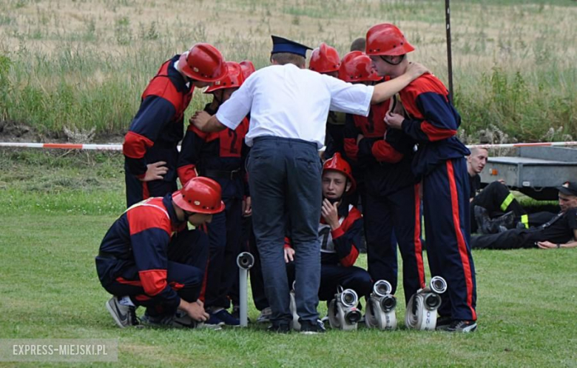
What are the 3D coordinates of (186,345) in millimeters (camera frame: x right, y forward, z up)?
(-627, 12406, -994)

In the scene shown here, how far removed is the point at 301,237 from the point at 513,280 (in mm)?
6733

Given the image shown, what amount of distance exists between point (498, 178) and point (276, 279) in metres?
15.2

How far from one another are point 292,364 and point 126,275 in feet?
8.38

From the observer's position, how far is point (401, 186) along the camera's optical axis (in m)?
14.9

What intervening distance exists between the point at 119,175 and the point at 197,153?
18.6 meters

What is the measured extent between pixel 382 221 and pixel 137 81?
23248 mm

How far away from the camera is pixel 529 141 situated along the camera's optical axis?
123 ft

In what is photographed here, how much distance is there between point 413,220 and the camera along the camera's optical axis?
586 inches

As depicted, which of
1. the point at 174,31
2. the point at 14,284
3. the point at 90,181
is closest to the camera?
the point at 14,284

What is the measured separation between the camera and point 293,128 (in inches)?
530

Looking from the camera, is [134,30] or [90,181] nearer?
[90,181]

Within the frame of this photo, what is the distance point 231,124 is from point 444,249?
5.79 ft

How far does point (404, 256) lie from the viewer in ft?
49.4

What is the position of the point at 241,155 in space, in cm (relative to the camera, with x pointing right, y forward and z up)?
(-36, 1535, 22)

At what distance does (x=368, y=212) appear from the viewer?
15.2m

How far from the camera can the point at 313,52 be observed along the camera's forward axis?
16109 millimetres

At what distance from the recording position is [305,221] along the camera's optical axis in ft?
44.7

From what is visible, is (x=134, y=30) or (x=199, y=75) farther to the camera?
(x=134, y=30)

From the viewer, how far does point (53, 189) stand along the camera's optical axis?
3162cm

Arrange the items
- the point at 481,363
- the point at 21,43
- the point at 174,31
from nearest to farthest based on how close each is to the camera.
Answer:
the point at 481,363
the point at 21,43
the point at 174,31

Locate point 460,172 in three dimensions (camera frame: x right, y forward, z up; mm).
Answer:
(1227, 14367, 84)

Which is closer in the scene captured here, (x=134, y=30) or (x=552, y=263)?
(x=552, y=263)
